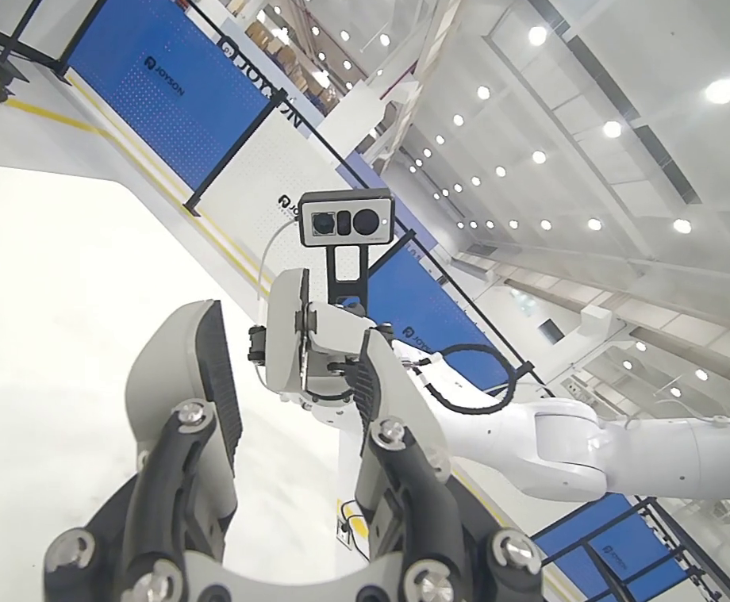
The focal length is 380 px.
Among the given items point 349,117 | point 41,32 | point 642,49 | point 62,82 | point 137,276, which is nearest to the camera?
point 137,276

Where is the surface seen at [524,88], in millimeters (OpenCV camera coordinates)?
(2009, -2702, 5376)

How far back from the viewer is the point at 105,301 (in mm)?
375

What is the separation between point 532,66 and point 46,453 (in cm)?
602.5

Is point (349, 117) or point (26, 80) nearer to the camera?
point (26, 80)

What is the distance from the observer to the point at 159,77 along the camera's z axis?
9.056ft

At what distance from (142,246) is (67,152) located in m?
2.154

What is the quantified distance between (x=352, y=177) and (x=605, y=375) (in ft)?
17.792

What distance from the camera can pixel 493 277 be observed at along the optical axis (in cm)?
726.1

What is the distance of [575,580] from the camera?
4.405 metres

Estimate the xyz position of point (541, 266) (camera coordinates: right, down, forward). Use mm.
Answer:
(3089, -594, 7314)

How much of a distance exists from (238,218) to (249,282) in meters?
0.534

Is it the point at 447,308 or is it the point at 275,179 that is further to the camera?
the point at 447,308

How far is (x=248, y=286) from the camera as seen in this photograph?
3.015m

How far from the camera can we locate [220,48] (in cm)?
275.8

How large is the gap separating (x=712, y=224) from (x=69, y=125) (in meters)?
6.237

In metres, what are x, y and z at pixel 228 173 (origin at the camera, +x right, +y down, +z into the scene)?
(-1.074, -1.020, 2.980)

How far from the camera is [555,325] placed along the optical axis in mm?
6616

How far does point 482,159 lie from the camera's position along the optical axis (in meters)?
6.997

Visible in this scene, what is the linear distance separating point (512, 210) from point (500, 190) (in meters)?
0.448

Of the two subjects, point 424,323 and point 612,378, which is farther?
point 612,378

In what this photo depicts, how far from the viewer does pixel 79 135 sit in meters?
2.271

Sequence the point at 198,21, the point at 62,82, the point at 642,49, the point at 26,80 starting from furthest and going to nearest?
1. the point at 642,49
2. the point at 198,21
3. the point at 62,82
4. the point at 26,80
